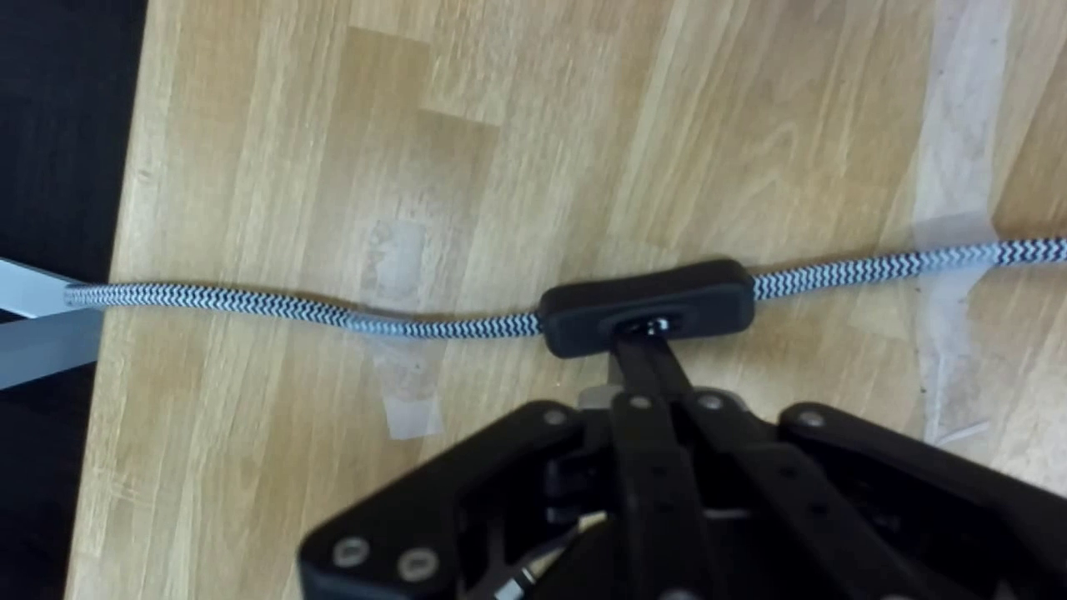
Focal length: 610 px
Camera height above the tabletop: 18.1 centimeters
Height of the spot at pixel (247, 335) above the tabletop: 0.0 centimeters
